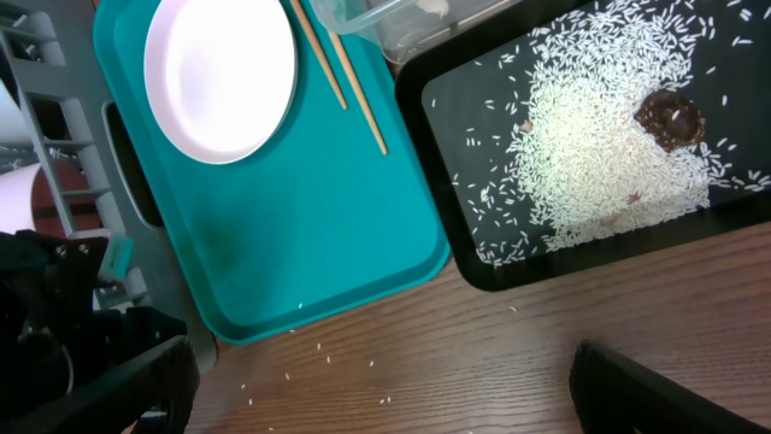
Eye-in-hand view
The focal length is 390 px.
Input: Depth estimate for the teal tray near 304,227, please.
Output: 38.9 centimeters.
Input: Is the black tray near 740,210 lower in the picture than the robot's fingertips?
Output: No.
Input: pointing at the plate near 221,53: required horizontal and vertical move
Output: 16.6 centimeters to the left; 5.7 centimeters up.
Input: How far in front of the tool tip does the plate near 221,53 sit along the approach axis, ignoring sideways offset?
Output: 35.4 centimeters.
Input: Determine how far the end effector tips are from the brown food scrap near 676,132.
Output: 27.0 centimeters.
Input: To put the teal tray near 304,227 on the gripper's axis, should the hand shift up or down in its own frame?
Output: Down.
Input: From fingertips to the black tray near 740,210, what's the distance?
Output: 28.9 centimeters.
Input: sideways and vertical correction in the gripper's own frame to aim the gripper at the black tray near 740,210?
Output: 23.6 centimeters to the right; 3.2 centimeters down.
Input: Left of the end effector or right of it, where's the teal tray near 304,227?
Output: Left.
